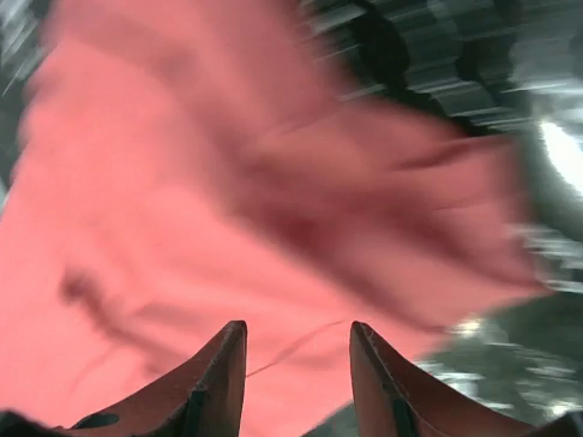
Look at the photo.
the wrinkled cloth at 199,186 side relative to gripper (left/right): left
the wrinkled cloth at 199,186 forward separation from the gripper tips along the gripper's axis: 4.1 inches
